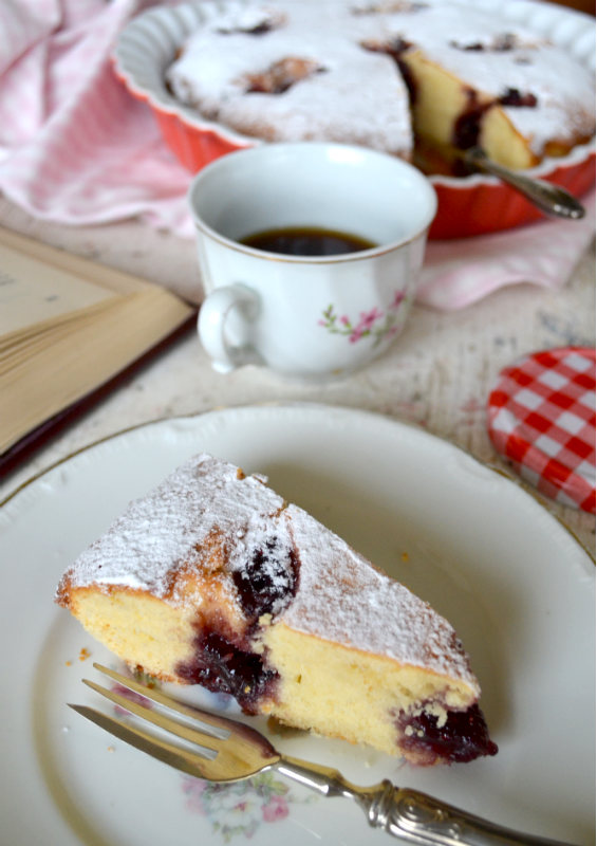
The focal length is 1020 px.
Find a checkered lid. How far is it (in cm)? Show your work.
Pixel: (548, 423)
Edge pixels: (538, 353), (563, 503)
Size in the image = sqrt((563 - 538)**2 + (503 - 353)**2) = 152 px
True size ~ 5.1 cm
Distance = focal length * true size / size in the image = 1020 * 5.1 / 152 = 34.2 cm
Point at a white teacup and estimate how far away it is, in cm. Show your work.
Pixel: (308, 288)
Edge pixels: (212, 362), (398, 159)
Size in the image = sqrt((398 - 212)**2 + (362 - 159)**2) = 275 px
True size ~ 9.3 cm
Distance = focal length * true size / size in the image = 1020 * 9.3 / 275 = 34.5 cm
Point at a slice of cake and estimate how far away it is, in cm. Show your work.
Pixel: (275, 617)
Edge pixels: (107, 534), (493, 743)
Size in the image = sqrt((493 - 107)**2 + (743 - 534)**2) = 439 px
True size ~ 11.5 cm
Distance = focal length * true size / size in the image = 1020 * 11.5 / 439 = 26.7 cm
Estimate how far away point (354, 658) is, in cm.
25.8
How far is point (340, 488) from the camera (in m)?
0.31
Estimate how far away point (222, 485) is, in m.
0.28
